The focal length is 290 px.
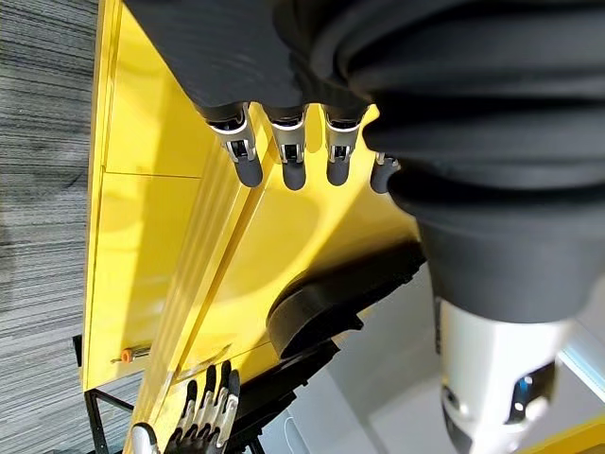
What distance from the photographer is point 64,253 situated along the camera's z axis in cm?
81.9

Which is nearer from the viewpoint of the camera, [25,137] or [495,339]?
[495,339]

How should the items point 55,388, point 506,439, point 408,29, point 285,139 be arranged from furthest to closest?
point 55,388 → point 285,139 → point 506,439 → point 408,29

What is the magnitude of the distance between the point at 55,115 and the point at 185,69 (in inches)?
29.67

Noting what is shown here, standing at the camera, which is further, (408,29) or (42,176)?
(42,176)

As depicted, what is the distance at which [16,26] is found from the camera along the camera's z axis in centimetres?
48.7

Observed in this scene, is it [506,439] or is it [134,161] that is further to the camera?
[134,161]

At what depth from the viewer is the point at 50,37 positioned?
1.714 ft

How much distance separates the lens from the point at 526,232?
0.163 feet

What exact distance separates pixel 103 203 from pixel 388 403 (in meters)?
0.958

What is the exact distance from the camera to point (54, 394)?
1168 millimetres

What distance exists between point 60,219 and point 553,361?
38.28 inches

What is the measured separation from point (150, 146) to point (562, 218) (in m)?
0.612

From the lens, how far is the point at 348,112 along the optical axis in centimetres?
12.1

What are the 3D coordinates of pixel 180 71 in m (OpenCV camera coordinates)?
(-0.034, -0.045, 0.078)

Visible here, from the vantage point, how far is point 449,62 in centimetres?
4.5

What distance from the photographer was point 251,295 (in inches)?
11.74

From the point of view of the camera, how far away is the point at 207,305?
0.874 ft

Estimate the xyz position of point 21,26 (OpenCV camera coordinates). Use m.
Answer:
(-0.491, -0.370, 0.490)

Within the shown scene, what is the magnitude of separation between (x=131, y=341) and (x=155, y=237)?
412 millimetres

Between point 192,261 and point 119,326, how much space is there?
742 mm

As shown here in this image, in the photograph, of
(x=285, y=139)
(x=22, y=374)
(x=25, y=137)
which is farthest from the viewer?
(x=22, y=374)

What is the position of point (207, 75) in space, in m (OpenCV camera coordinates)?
(-0.027, -0.045, 0.079)
